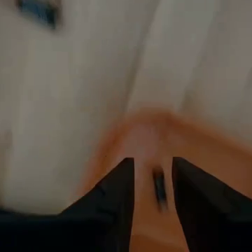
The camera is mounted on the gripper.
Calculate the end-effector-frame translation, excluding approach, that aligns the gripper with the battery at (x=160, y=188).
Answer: 1.9 cm right, 7.6 cm down
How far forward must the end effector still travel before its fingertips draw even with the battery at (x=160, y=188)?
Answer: 9.2 cm
